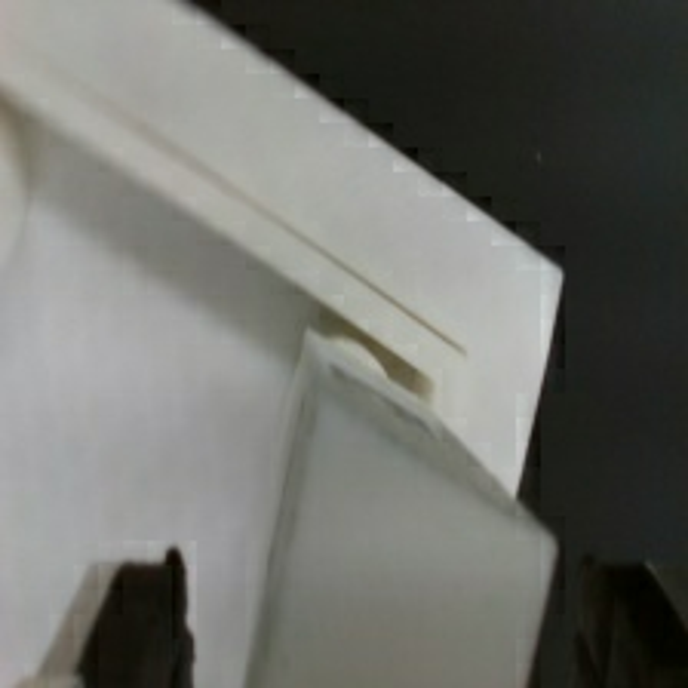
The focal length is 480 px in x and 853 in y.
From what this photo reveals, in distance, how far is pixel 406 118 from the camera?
0.496ft

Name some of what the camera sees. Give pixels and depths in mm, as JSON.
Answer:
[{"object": "notch", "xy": [394, 354], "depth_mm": 128}, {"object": "leg", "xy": [400, 523], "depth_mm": 57}]

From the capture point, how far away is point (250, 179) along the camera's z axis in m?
0.121

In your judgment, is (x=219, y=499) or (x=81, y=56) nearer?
(x=81, y=56)

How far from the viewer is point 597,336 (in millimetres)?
158

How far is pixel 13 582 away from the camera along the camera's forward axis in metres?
0.146

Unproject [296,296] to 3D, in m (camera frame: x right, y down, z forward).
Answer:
(-0.016, -0.007, 0.149)

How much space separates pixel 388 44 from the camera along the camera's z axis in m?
0.150

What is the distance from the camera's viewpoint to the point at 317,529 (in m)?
0.055

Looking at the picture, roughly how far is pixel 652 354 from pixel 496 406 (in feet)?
0.228

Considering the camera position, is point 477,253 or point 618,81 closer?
point 477,253

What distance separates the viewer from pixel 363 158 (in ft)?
0.402

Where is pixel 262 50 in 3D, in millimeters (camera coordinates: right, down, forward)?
(-26, -49, 147)

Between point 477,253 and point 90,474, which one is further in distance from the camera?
point 90,474

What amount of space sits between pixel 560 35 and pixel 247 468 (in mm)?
124

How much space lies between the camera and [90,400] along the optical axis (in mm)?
146

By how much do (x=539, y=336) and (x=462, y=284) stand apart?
0.022 meters
